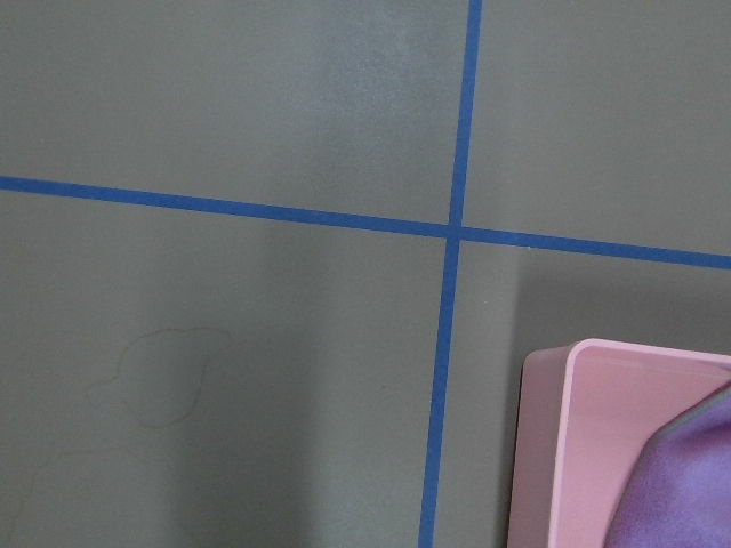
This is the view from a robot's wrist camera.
Can you tell how far point (8, 476) is from the camera?
[a] 16.7 cm [b] 36.3 cm
=> b
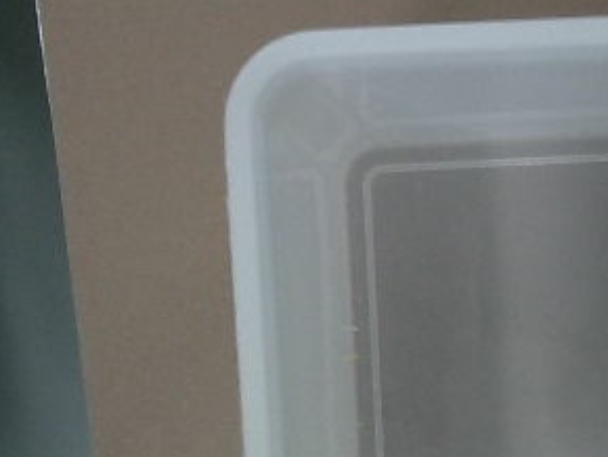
Can you tell how far point (147, 55) is from the camera?
[a] 49.2 cm [b] 27.2 cm
=> b
